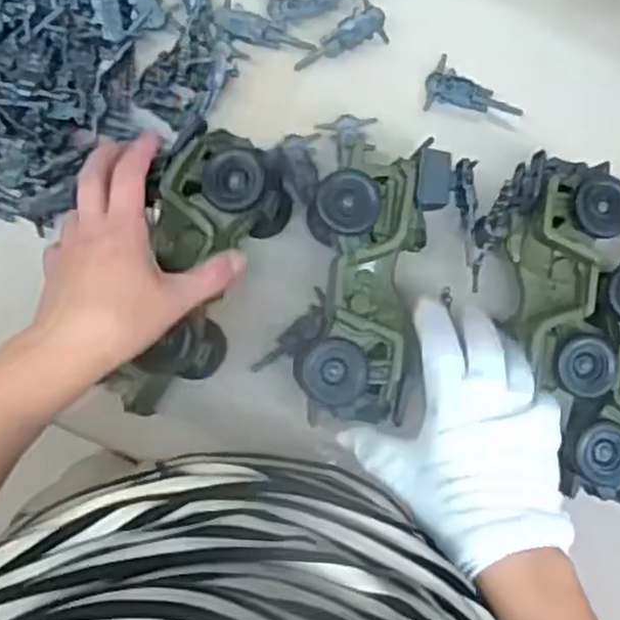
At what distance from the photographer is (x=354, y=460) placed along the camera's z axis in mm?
495

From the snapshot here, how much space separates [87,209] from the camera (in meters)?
0.473

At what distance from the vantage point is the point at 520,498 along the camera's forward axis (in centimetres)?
44.1

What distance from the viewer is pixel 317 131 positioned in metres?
0.590

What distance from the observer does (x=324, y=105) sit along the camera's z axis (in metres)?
0.592

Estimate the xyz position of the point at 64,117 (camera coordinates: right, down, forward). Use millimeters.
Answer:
(-170, -138, 552)

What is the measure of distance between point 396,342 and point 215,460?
0.474 feet

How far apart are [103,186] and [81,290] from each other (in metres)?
0.070

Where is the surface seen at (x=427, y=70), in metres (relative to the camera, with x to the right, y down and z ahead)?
(0.094, -0.192, 0.594)

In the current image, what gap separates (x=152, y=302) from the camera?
0.456 meters

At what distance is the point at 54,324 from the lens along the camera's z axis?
1.405ft

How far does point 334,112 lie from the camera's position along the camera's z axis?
592 millimetres

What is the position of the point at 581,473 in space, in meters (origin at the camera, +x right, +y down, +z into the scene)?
(0.191, 0.112, 0.532)

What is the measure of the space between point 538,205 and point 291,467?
252 millimetres

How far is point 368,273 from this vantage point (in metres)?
0.542

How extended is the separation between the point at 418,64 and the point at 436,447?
308 mm
